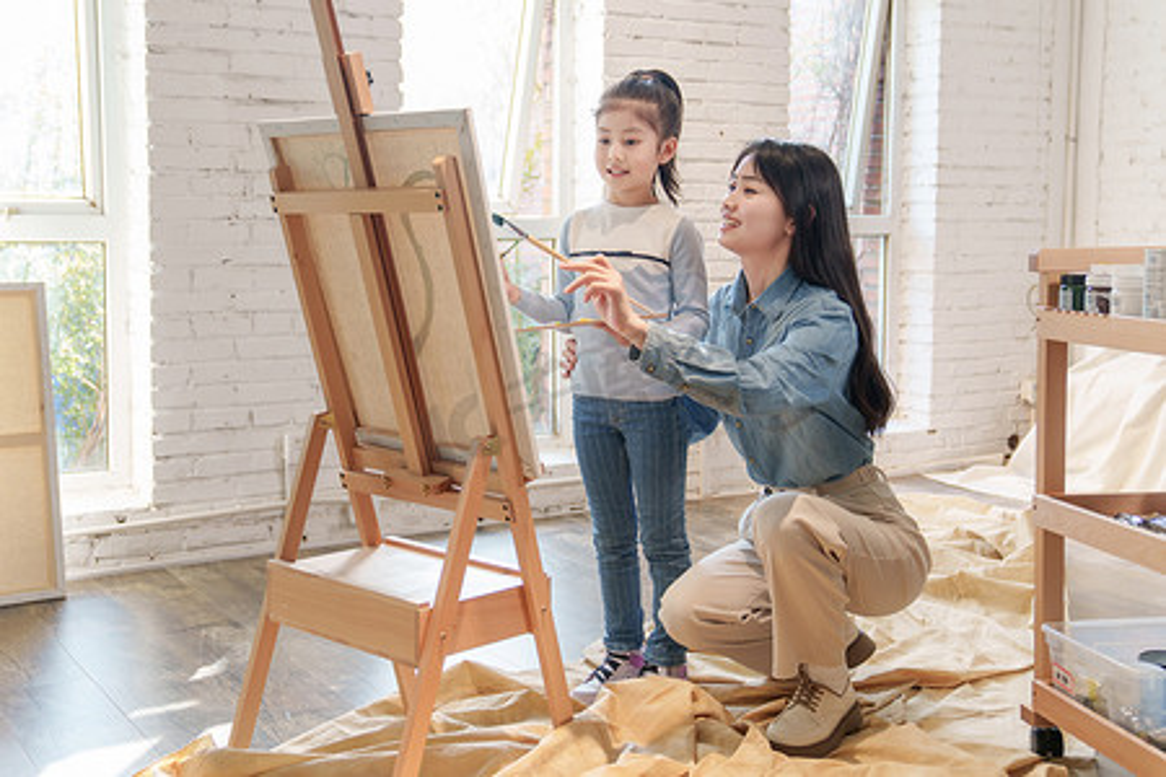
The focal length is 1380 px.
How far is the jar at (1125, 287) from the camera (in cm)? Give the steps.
Opposite edges: (1127, 264), (1126, 317)
Physical size ≈ 8.8 cm
Size in the image = √((1127 − 1126)² + (317 − 264)²) = 53 px
Distance from the camera = focal length × physical size / size in the image = 1380 × 8.8 / 53 = 229.1 cm
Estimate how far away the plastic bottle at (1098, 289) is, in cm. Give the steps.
Opposite edges: (1100, 265), (1098, 314)
Physical size ≈ 8.7 cm
Size in the image = √((1100 − 1098)² + (314 − 265)²) = 49 px
Distance from the camera = focal length × physical size / size in the image = 1380 × 8.7 / 49 = 245.0 cm
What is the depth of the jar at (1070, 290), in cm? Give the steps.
Opposite edges: (1072, 273), (1072, 311)
Physical size ≈ 6.9 cm
Size in the image = 311 − 273 = 38 px
Distance from the camera = focal length × physical size / size in the image = 1380 × 6.9 / 38 = 250.6 cm
